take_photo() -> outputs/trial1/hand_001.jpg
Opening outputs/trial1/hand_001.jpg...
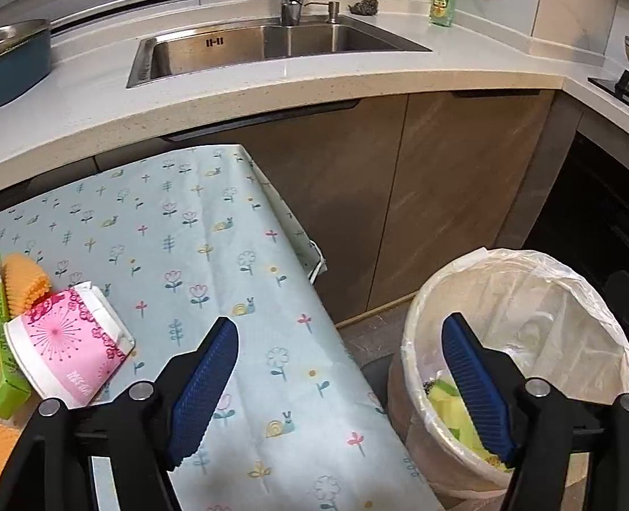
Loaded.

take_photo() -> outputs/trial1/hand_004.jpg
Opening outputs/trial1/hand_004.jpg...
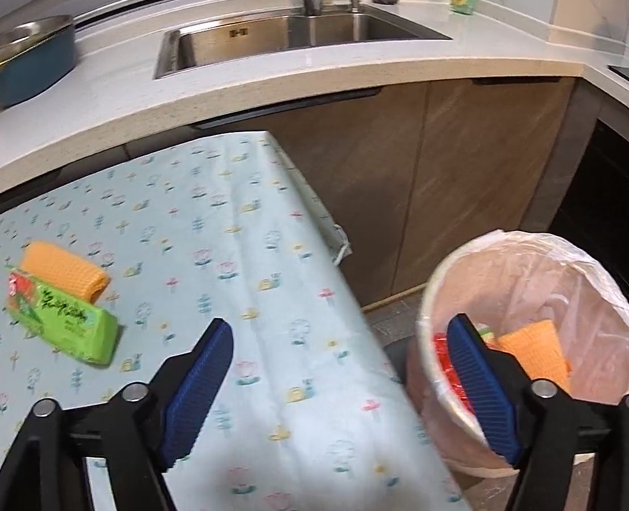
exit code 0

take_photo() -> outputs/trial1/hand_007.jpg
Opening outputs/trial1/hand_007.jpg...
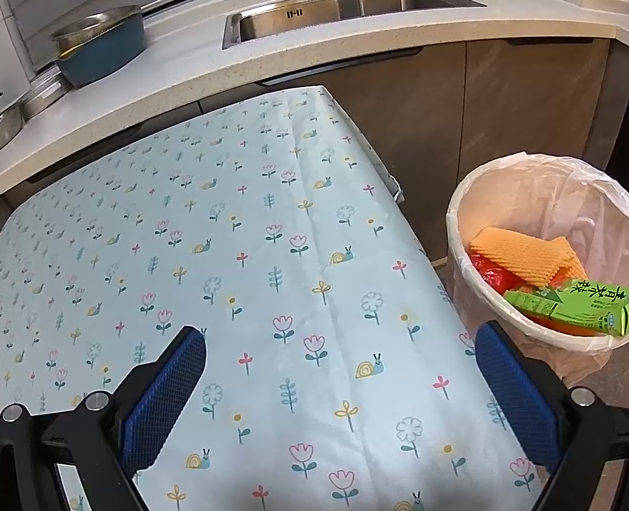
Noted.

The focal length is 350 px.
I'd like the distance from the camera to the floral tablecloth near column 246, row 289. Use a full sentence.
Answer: The camera sees the floral tablecloth near column 246, row 289 at a depth of 28.6 cm.
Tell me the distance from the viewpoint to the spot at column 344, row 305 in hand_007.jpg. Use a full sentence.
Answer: The spot at column 344, row 305 in hand_007.jpg lies at roughly 25.8 cm from the camera.
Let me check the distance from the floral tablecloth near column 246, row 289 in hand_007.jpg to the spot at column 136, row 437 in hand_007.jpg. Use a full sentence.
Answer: distance from the floral tablecloth near column 246, row 289 in hand_007.jpg to the spot at column 136, row 437 in hand_007.jpg is roughly 21.8 cm
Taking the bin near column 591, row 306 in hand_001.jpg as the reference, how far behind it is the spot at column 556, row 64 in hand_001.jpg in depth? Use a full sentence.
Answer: The range offset of the spot at column 556, row 64 in hand_001.jpg beyond the bin near column 591, row 306 in hand_001.jpg is 40.8 cm.
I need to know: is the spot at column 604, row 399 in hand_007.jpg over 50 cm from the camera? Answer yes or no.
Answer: yes
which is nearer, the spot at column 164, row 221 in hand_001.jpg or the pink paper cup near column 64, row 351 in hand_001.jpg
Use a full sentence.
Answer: Depth-wise, of the spot at column 164, row 221 in hand_001.jpg and the pink paper cup near column 64, row 351 in hand_001.jpg, the nearer is the pink paper cup near column 64, row 351 in hand_001.jpg.
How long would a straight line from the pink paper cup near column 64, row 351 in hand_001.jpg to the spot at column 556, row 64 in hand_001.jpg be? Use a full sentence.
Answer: Going straight from the pink paper cup near column 64, row 351 in hand_001.jpg to the spot at column 556, row 64 in hand_001.jpg covers 114.3 cm.
